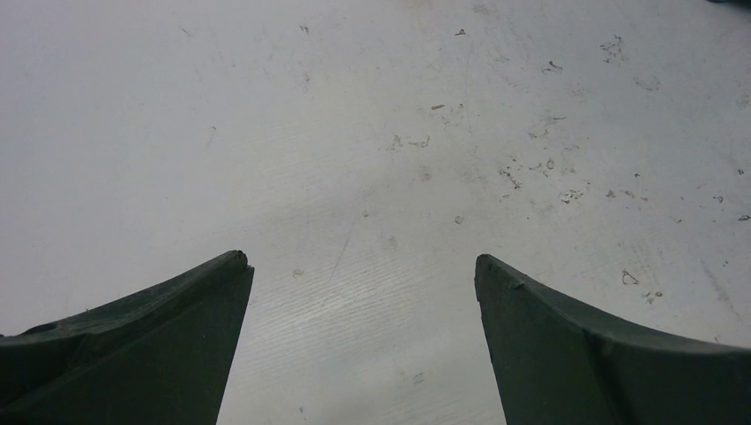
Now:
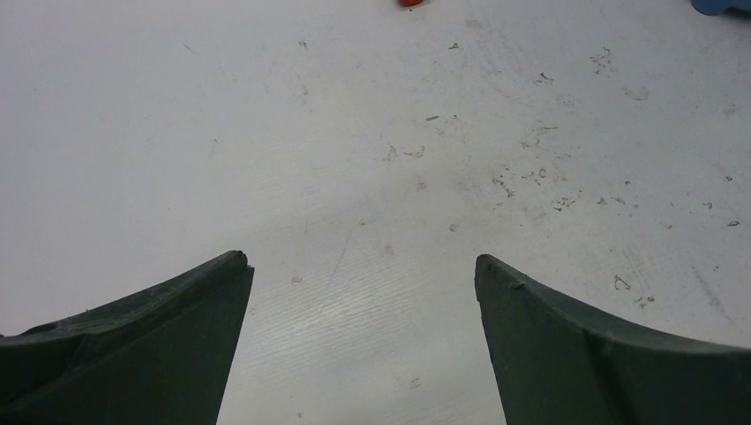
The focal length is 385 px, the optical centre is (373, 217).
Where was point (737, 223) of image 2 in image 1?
[747, 217]
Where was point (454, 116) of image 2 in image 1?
[460, 105]
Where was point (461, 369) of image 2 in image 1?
[466, 364]
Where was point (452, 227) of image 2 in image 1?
[457, 220]
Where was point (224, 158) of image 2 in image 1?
[223, 146]
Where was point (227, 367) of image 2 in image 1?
on the gripper
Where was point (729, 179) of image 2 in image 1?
[740, 172]
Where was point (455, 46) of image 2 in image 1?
[462, 32]
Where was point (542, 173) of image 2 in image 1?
[550, 165]
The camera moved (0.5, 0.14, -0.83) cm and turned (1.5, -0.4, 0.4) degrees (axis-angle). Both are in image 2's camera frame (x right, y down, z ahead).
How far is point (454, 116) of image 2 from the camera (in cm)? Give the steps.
In image 1: (460, 105)
Lens distortion: small
Without the rotation = (460, 105) rotated by (-1.5, 0.4, -0.4) degrees = (461, 115)
Disparity in x = 461 - 454 = 7 px, too small to triangulate
Depth by eye ≈ 36.4 cm
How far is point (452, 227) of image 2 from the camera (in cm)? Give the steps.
In image 1: (457, 220)
Lens distortion: small
Without the rotation = (457, 220) rotated by (-1.5, 0.4, -0.4) degrees = (460, 229)
Disparity in x = 460 - 452 = 8 px, too small to triangulate
Depth by eye ≈ 32.5 cm
